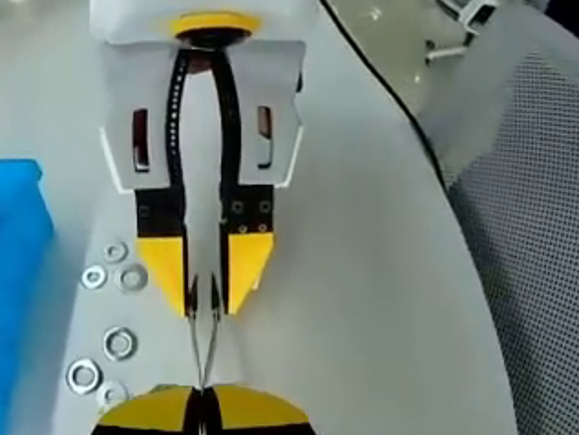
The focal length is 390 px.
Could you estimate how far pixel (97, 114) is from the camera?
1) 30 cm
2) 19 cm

1)

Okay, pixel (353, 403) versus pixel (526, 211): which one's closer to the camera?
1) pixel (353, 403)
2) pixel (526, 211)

1)

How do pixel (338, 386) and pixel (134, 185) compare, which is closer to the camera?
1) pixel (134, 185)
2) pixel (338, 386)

1)

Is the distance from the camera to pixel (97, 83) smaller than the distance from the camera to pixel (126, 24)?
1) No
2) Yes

1)

